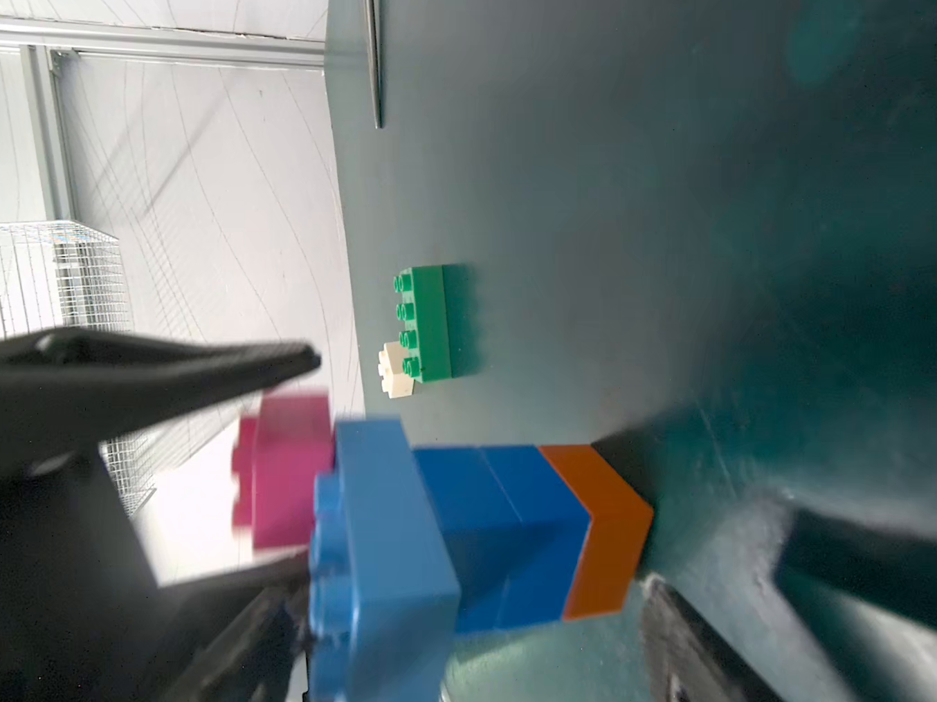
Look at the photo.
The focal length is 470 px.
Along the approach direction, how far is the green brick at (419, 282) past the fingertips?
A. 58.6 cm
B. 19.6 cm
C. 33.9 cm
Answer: B
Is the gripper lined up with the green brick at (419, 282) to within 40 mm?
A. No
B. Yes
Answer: B
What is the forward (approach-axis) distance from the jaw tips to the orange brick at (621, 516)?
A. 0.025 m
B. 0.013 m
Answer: A
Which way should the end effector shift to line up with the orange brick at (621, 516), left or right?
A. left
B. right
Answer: B
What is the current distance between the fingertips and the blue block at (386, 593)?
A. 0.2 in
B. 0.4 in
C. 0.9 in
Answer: C
